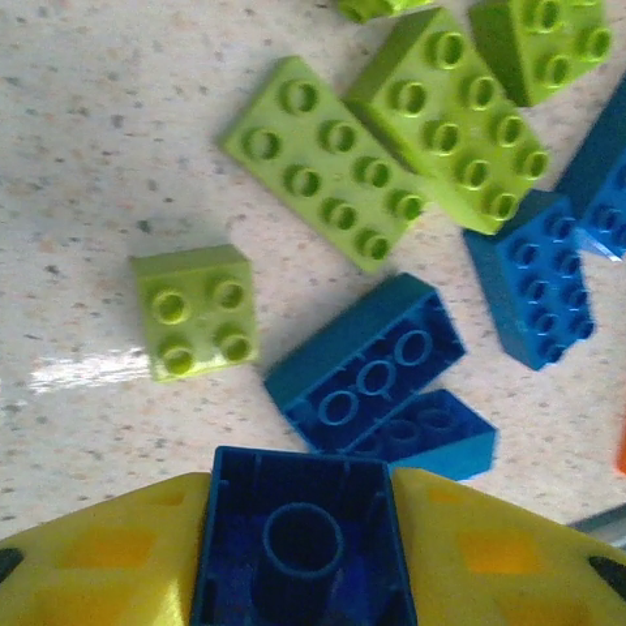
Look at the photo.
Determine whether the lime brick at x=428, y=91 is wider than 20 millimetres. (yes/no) Yes
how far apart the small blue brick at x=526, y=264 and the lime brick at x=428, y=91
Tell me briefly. That's roughly 72 millimetres.
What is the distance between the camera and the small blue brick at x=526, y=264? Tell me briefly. About 174 millimetres.
